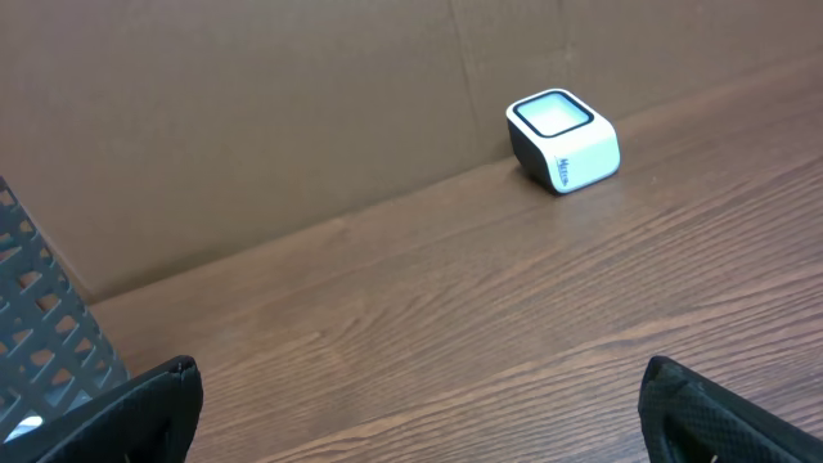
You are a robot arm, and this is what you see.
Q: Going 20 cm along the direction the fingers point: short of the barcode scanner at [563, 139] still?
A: Yep
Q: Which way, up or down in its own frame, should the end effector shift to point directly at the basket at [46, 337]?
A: Down
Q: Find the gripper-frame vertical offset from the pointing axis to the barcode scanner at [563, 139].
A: Down by 4.1 cm
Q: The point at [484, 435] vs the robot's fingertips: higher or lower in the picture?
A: Lower
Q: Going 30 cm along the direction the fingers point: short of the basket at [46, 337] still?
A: Nope
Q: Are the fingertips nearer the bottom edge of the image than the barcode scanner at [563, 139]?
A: Yep
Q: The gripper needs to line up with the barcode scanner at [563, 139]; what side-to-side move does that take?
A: Right by 17.0 cm
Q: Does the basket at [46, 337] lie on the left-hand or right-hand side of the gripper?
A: Left
